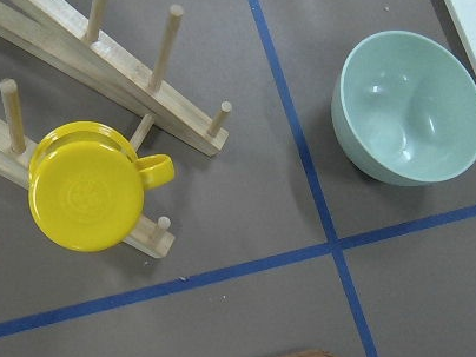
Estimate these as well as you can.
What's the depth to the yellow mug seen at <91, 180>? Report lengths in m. 0.294 metres
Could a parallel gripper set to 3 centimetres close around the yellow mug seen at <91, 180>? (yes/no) no
